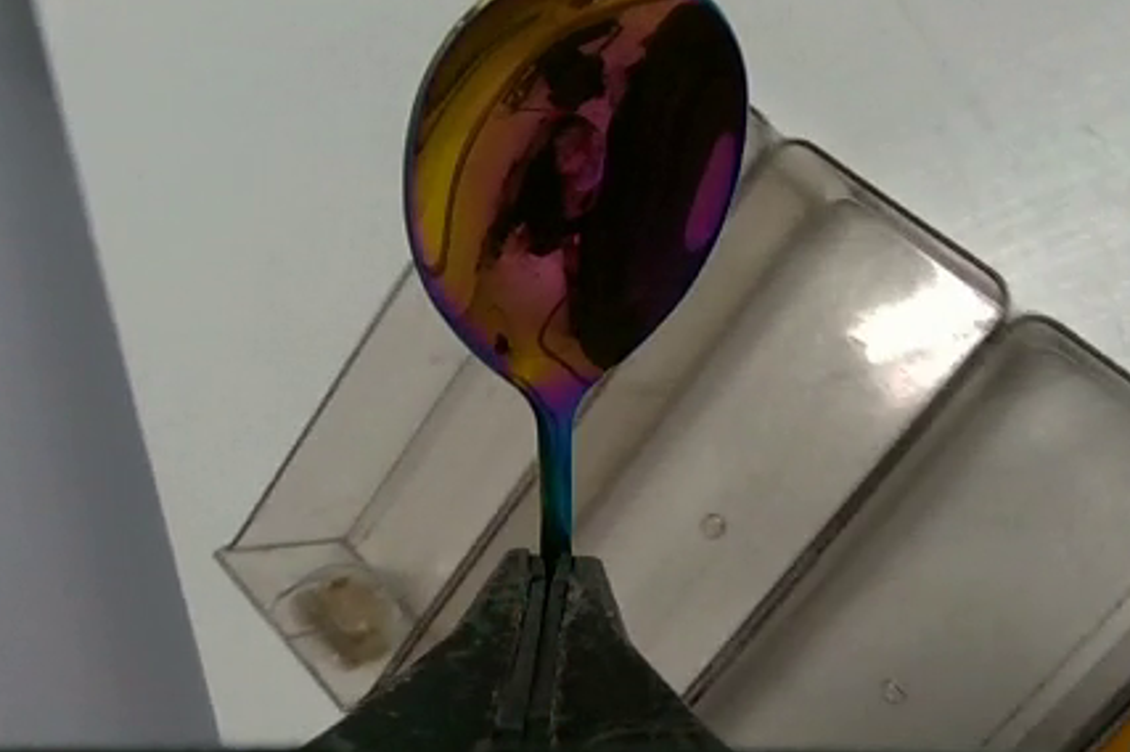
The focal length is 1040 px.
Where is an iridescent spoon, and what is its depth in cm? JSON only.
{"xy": [580, 107], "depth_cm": 12.7}
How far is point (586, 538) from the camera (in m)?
0.373
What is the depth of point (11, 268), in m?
0.492
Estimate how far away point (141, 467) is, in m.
0.480
